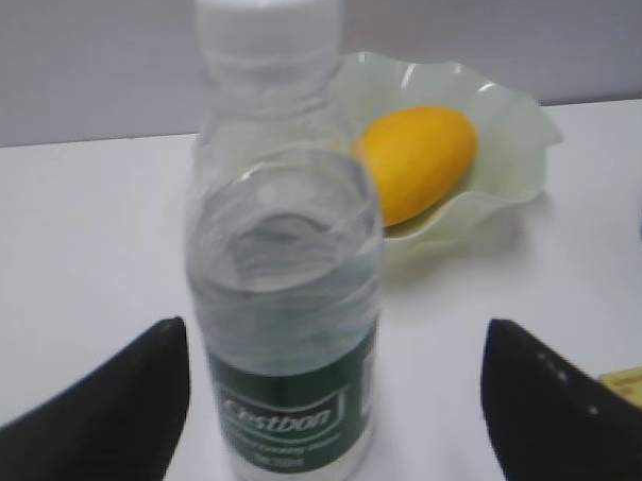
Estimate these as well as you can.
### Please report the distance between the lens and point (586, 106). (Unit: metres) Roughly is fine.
That's 0.52 m.

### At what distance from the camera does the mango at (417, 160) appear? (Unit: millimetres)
Roughly 337 mm.

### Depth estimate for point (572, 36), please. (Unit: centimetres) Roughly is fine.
It's roughly 46 cm from the lens.

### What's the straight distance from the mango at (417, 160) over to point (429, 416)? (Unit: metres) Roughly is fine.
Just about 0.16 m.

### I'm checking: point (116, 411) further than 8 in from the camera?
Nope

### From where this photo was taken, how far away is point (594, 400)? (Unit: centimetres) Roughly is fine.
That's 8 cm.

